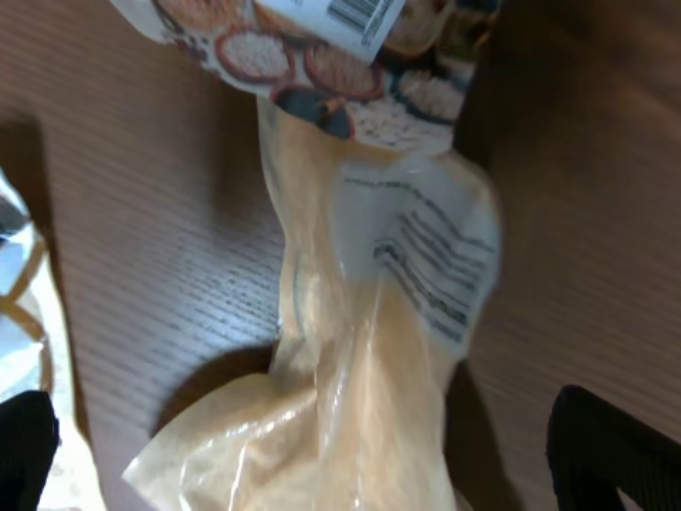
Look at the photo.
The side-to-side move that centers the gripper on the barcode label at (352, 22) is 0.9 inches to the right.
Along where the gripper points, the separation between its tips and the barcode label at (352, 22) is 2.6 inches.
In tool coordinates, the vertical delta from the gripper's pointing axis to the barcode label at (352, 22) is 2.9 inches up.
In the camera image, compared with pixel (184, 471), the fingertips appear higher.
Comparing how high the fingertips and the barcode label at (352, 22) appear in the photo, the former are lower.
